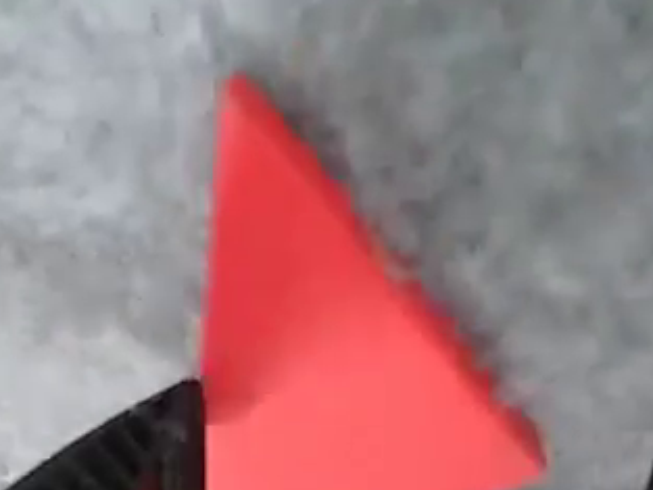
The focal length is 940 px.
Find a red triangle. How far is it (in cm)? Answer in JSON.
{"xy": [345, 386], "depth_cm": 11.9}
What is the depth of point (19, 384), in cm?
13.8
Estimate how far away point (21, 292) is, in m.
0.13
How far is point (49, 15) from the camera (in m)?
0.10
